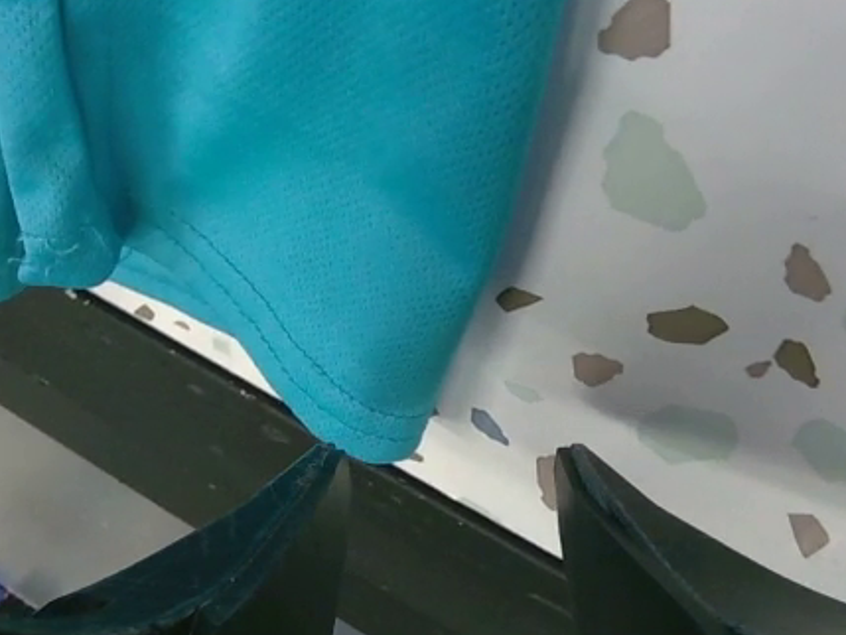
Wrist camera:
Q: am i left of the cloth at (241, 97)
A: Nope
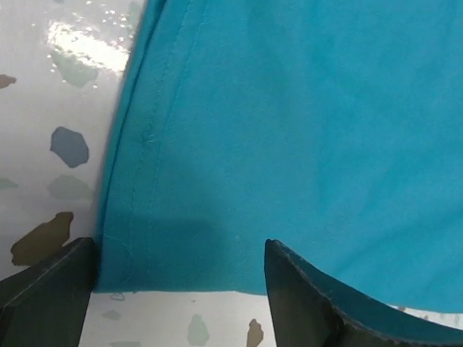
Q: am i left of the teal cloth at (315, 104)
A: Yep
